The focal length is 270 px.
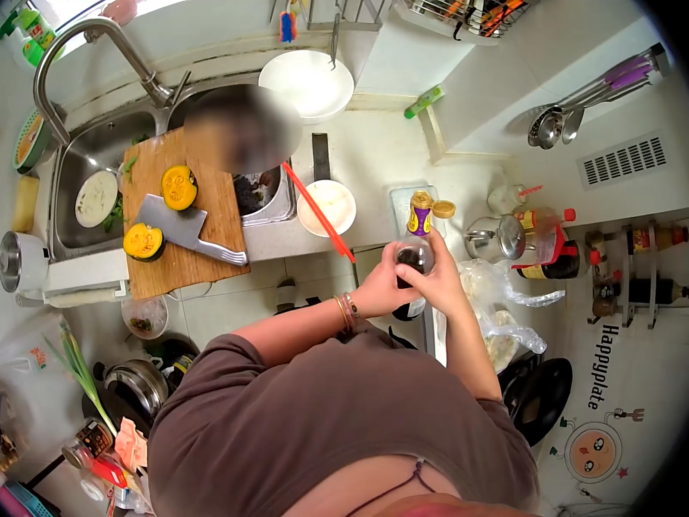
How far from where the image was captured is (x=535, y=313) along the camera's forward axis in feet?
2.48

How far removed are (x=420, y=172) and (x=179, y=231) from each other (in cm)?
58.4

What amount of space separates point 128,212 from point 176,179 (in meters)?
0.17

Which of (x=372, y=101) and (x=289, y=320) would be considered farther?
(x=372, y=101)

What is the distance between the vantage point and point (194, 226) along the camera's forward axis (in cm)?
47.8

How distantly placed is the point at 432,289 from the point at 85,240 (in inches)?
37.94

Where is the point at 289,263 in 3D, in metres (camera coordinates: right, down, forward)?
(-0.284, 0.026, 1.346)

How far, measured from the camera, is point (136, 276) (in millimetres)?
444

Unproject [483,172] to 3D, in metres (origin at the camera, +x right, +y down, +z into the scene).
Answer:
(0.410, -0.245, 0.669)

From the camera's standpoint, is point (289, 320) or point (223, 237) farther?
point (223, 237)

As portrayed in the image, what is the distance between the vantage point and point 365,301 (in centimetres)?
37.3

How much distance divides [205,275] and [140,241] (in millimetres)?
157

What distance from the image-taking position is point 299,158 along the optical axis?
55.4 centimetres

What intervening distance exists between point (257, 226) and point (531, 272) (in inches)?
29.18

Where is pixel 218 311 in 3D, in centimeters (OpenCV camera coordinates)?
(-63.6, 27.7, 122.6)

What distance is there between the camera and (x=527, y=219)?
57.7 cm

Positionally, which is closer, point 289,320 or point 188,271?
point 289,320

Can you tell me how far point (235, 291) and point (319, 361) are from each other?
111.8 centimetres

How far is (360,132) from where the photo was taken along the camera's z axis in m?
0.60

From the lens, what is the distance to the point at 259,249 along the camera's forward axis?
1.752ft

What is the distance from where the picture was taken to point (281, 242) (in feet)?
1.79
